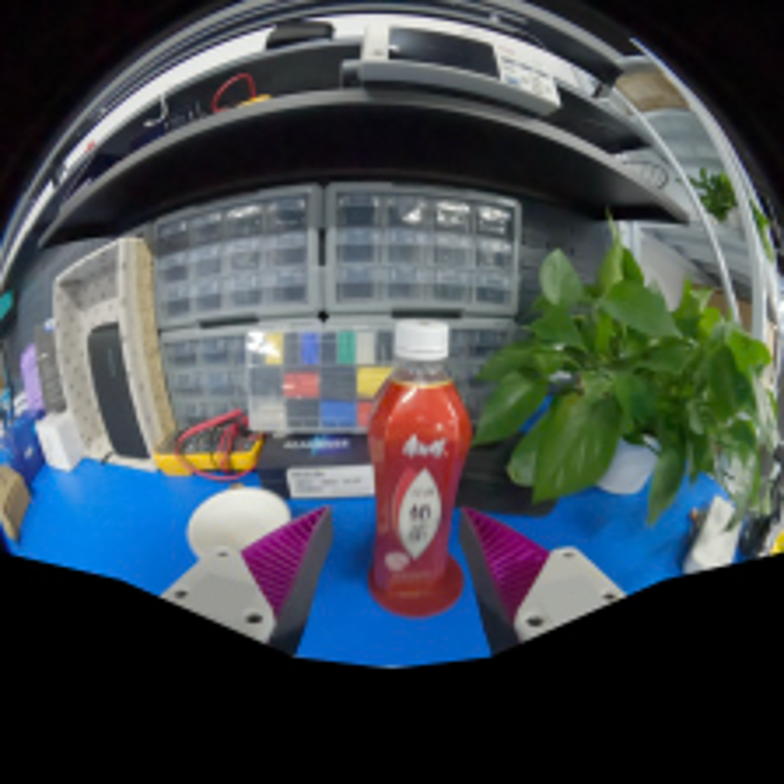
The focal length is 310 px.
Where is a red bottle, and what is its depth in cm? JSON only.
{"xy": [421, 435], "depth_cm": 15.9}
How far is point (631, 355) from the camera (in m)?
0.250
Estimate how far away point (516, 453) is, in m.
0.250
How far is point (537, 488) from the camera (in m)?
0.231
